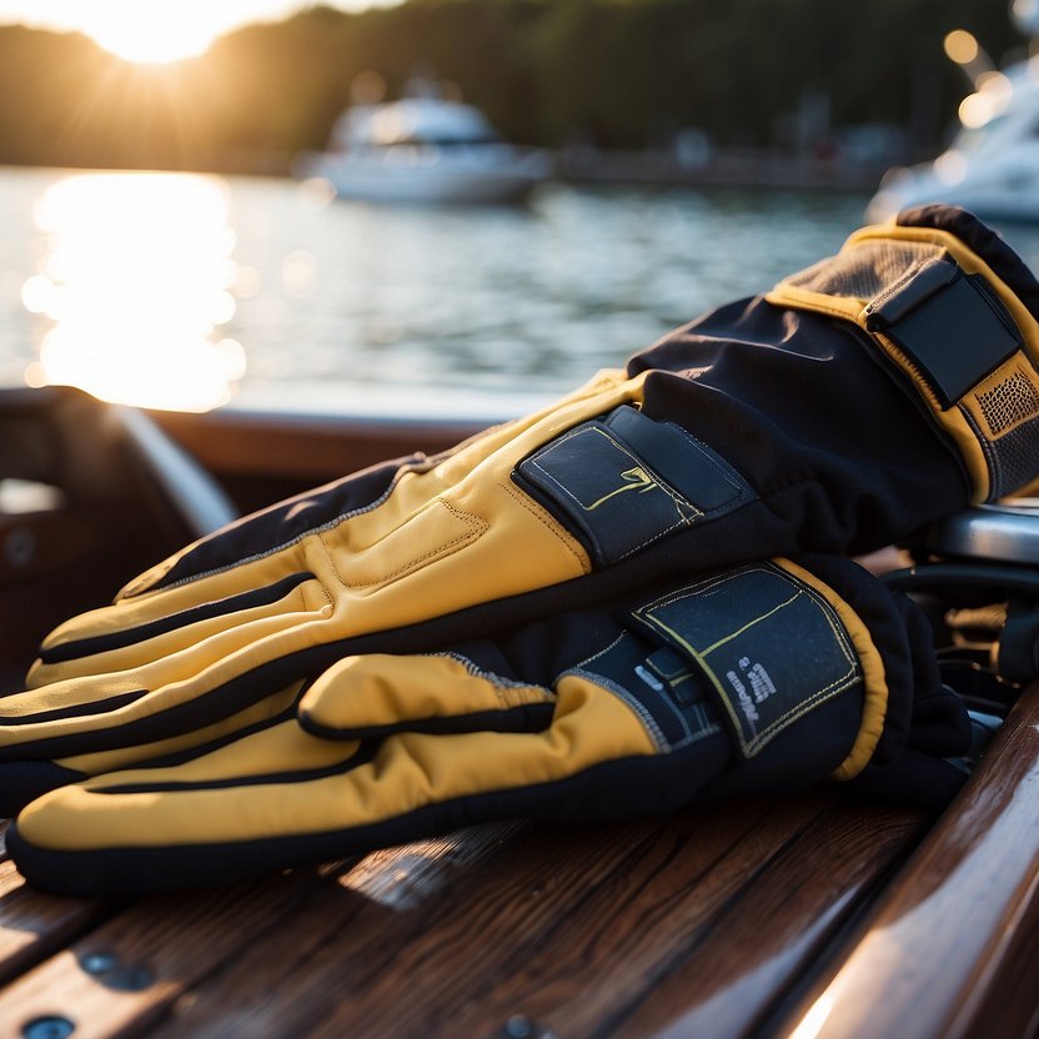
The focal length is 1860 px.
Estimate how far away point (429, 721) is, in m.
0.472
